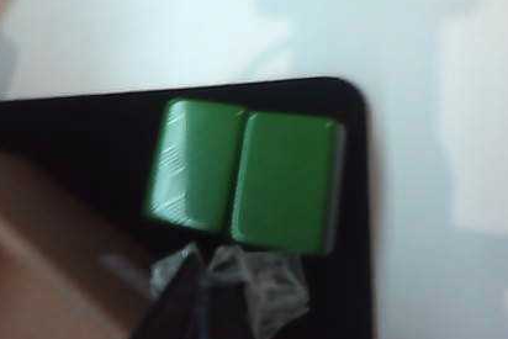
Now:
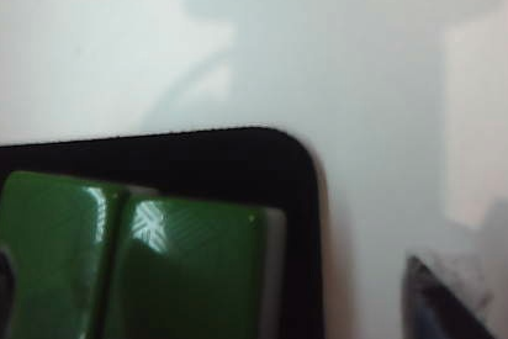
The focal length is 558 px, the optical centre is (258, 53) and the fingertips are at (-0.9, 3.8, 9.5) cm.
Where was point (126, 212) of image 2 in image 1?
[246, 123]
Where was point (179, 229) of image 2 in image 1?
[280, 132]
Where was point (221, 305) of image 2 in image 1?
[308, 175]
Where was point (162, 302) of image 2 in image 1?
[271, 175]
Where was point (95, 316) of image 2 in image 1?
[230, 183]
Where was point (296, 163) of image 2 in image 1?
[351, 99]
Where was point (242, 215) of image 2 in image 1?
[320, 123]
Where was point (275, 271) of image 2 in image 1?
[338, 163]
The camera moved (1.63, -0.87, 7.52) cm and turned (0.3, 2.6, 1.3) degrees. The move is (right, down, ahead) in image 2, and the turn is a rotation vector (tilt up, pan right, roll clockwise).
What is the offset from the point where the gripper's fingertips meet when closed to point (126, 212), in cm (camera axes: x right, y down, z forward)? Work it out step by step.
Match in image 1: (246, 123)
Lens distortion: small
Corrected for the turn = (246, 123) rotated by (-0.3, -2.6, -1.3) degrees = (222, 127)
Disparity in x = 222 − 126 = 96 px
Pixels from centre = 222 − 258 = -36 px
Depth = (focal length × move right − pixels from centre × move ahead) ÷ disparity = (558 × 1.63 − (-36) × 7.52) ÷ 96 = (909.54 − (-270.72)) ÷ 96 = 1180.26 ÷ 96 = 12.3 cm
Right of the camera = (x − centre x) × depth ÷ focal length = (126 − 258) × 12.3 ÷ 558 = -2.9 cm
Down from the camera = (y − centre y) × depth ÷ focal length = (212 − 53) × 12.3 ÷ 558 = 3.5 cm
Offset = (right, down, depth) − fingertips = (-2.9, 3.5, 12.3) − (-0.9, 3.8, 9.5) = (-2.0, -0.3, 2.8) cm
Would the fingertips close on that exact spot? no
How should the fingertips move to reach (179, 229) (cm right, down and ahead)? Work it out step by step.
Match in image 1: (280, 132)
Lens distortion: small
Corrected for the turn = (280, 132) rotated by (-0.3, -2.6, -1.3) degrees = (256, 135)
Disparity in y = 135 − 229 = -94 px
Pixels from centre = 135 − 53 = 82 px
Depth = (focal length × move down − pixels from centre × move ahead) ÷ disparity = (558 × (-0.87) − 82 × 7.52) ÷ (-94) = (-485.46 − 616.64) ÷ (-94) = -1102.1 ÷ (-94) = 11.7 cm
Right of the camera = (x − centre x) × depth ÷ focal length = (179 − 258) × 11.7 ÷ 558 = -1.7 cm
Down from the camera = (y − centre y) × depth ÷ focal length = (229 − 53) × 11.7 ÷ 558 = 3.7 cm
Offset = (right, down, depth) − fingertips = (-1.7, 3.7, 11.7) − (-0.9, 3.8, 9.5) = (-0.8, -0.1, 2.2) cm
Would the fingertips close on that exact spot? no
